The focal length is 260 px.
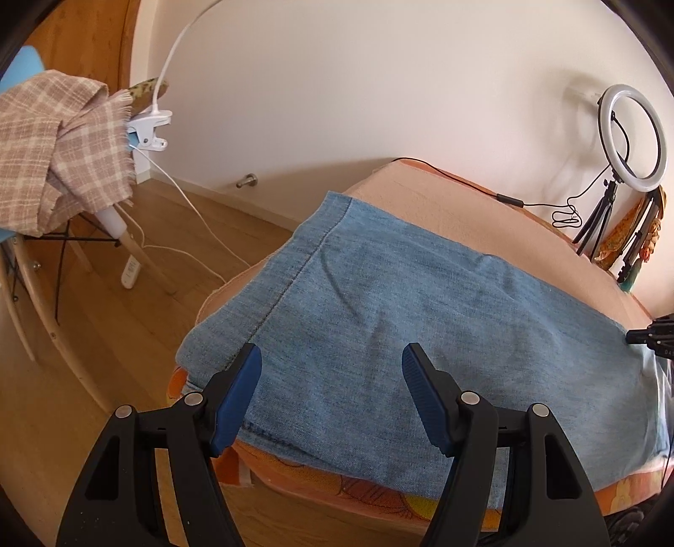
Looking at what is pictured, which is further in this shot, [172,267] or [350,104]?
[172,267]

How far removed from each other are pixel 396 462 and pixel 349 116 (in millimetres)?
719

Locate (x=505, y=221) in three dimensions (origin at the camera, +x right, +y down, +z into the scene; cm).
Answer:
(31.1, -10.3, 38.2)

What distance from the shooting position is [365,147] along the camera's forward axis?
0.63m

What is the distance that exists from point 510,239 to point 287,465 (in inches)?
15.94

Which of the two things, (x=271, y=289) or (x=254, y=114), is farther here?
(x=254, y=114)

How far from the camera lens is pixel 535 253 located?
316 millimetres

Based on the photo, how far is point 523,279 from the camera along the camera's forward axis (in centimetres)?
22.1

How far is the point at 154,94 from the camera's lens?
263mm

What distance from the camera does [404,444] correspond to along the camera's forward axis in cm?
10.4

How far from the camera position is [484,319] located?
169 mm

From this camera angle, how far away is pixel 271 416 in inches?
4.24

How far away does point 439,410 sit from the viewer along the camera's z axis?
69 mm

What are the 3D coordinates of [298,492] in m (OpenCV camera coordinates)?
(-0.017, 0.107, 0.096)

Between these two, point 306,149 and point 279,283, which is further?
point 306,149

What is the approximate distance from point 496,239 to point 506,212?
0.17 meters

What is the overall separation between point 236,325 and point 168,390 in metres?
0.07
